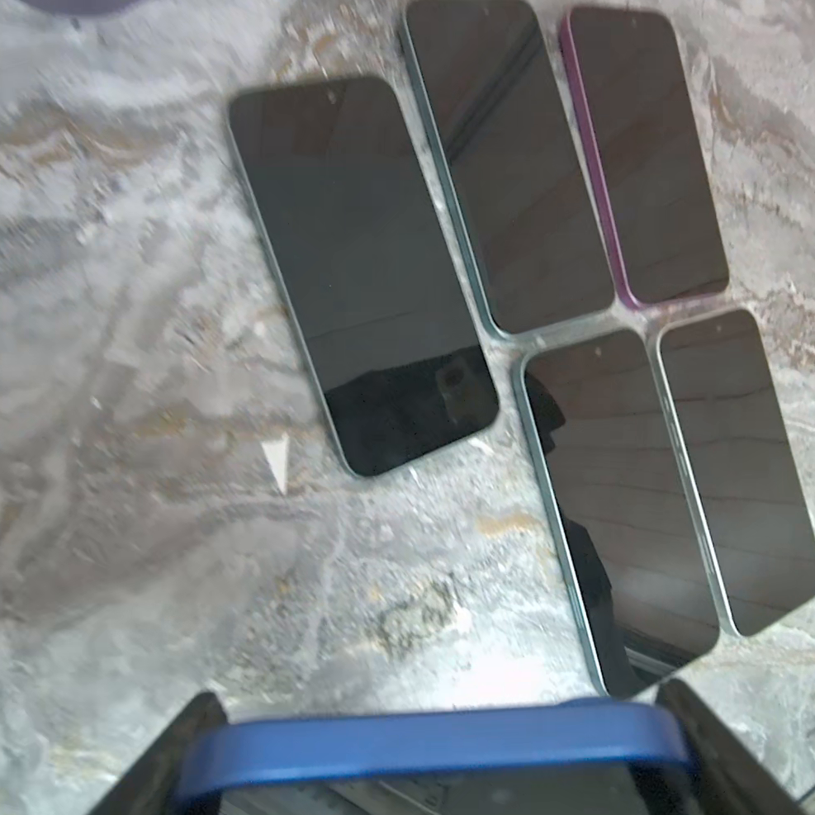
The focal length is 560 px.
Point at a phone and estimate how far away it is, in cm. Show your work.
Location: (344, 210)
Endpoints: (283, 293), (444, 238)
Apparent span = sqrt((444 - 283)**2 + (293 - 238)**2) = 170 px
Real span ~ 6.9 cm
Depth = focal length * real span / apparent span = 560 * 6.9 / 170 = 22.7 cm
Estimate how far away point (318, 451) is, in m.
0.21
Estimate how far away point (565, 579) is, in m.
0.24
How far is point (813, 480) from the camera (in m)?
0.30
